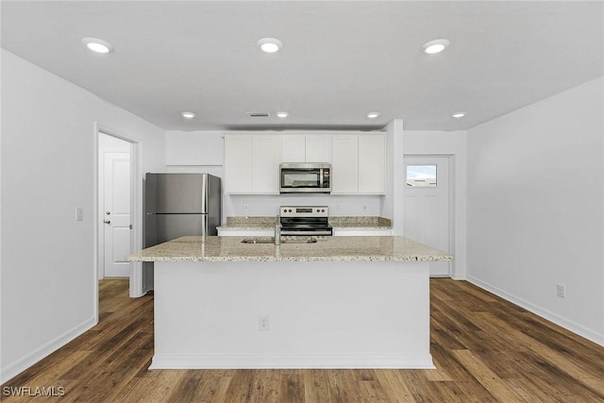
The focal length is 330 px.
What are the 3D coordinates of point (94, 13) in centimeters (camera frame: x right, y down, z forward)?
(-113, -102, 177)

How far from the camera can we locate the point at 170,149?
4.92 m

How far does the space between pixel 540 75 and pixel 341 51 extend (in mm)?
1767

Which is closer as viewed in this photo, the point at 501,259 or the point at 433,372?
the point at 433,372

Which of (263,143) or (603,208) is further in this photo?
(263,143)

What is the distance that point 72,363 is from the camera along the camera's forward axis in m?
2.44

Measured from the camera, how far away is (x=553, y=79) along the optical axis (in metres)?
2.82

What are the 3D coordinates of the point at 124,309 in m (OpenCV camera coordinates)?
(-2.00, 1.21, 3.67)

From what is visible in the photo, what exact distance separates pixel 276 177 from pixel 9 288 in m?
2.98

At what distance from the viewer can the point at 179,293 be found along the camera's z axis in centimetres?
238

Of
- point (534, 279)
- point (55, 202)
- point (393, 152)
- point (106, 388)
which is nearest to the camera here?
point (106, 388)

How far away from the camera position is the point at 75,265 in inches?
115

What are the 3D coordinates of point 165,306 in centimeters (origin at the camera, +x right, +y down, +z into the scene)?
(-100, 76, 238)

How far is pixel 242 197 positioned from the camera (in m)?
4.95

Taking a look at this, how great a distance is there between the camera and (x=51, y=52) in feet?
7.42

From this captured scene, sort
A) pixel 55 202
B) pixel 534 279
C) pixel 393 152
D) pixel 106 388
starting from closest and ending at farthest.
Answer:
pixel 106 388, pixel 55 202, pixel 534 279, pixel 393 152

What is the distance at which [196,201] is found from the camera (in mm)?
4145

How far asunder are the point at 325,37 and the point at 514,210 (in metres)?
3.19

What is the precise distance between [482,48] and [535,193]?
2.10 metres

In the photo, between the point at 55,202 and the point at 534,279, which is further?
the point at 534,279

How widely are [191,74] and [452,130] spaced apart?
384 cm

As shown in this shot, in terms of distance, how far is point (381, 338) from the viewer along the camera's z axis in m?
2.38

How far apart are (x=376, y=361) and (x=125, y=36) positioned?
8.99ft
